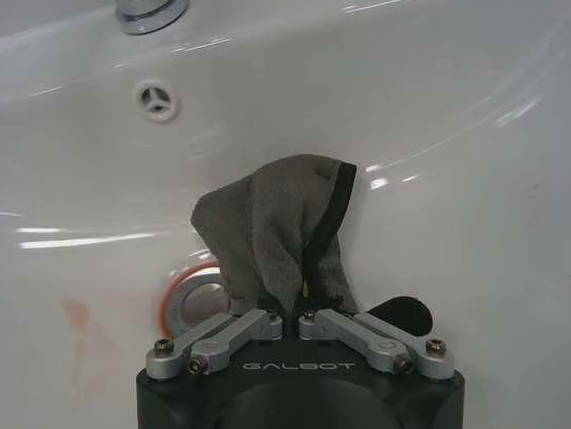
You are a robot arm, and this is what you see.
### distance camera the towel @ 275,230
In cm, please. Round it.
20 cm.

### Is the spot at pixel 257,119 in excess of 10 cm from the lens?
yep

### Where along the depth axis is the spot at pixel 90,218, counting from the camera in cm? Round it.
Estimated at 29 cm.

### Give me the depth of the washbasin @ 477,115. In cm, please. Round it.
24 cm or so.

### What distance is the drain @ 193,293 from the camera at in cm? Round it.
Somewhere near 26 cm.

### closest to cam between the spot at pixel 558,85 and the spot at pixel 51,245?
The spot at pixel 558,85.

### Figure out whether the spot at pixel 7,217 or the spot at pixel 459,152 is nearer the camera.
The spot at pixel 459,152 is the nearer one.

### camera to the spot at pixel 192,35 distance pls
In cm, please. Round it.
Approximately 23 cm.

